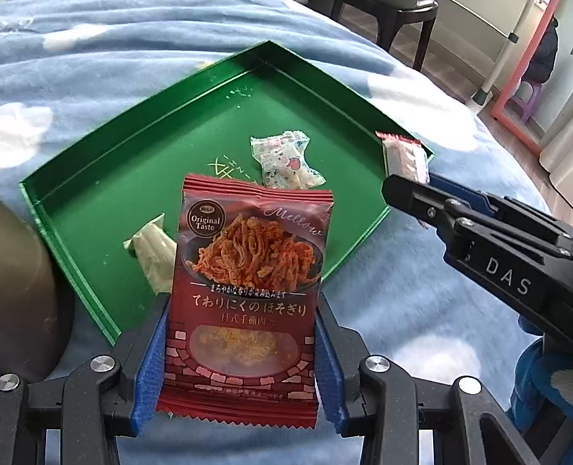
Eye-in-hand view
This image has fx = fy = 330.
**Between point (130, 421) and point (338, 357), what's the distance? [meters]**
0.06

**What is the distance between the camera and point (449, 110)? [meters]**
0.37

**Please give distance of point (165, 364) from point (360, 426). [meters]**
0.06

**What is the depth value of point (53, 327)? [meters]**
0.17

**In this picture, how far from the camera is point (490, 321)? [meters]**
0.24

